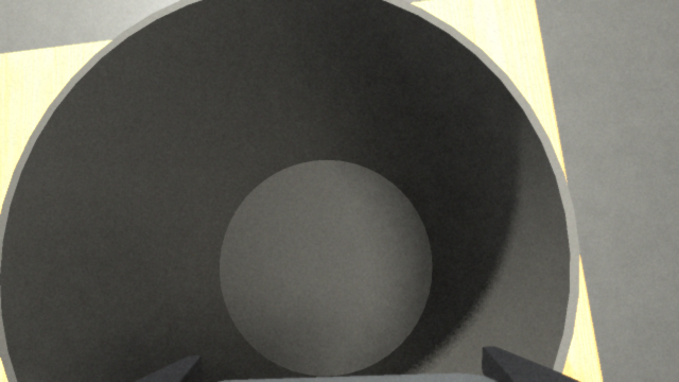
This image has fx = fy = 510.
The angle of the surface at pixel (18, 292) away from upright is 0°.
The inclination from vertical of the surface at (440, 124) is 7°.
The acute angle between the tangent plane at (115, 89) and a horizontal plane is 90°.
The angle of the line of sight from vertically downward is 11°.
